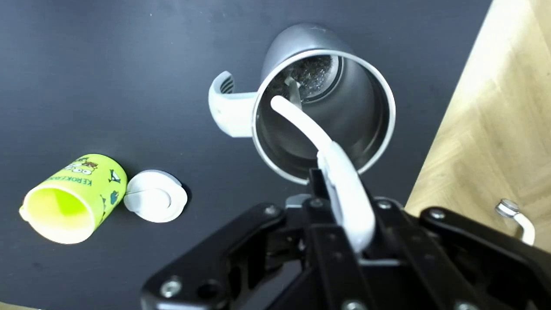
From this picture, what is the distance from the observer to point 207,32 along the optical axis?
388mm

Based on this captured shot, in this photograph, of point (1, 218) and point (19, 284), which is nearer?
point (1, 218)

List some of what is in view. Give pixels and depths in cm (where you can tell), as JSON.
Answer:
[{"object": "brush", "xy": [333, 160], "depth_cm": 15.3}, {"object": "flask", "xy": [352, 111]}]

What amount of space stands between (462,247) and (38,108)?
0.515 m

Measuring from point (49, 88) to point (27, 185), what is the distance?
168mm

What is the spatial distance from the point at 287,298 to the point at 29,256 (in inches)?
25.04

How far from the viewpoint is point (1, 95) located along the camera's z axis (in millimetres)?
429

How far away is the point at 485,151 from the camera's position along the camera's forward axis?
1.220 metres

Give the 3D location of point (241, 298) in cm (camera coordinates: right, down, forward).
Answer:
(-1.1, 4.6, 10.3)

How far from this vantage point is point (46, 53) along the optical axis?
40.5 cm

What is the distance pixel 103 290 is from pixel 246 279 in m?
0.584

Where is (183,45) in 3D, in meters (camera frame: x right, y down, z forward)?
(-0.113, -0.136, 0.395)

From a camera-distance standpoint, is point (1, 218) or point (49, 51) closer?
point (49, 51)

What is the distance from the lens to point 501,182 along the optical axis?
4.172 feet

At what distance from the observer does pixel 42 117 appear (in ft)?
1.444

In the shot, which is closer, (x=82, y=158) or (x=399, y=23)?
(x=399, y=23)

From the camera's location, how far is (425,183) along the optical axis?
1.281 metres

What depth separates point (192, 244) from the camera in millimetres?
519
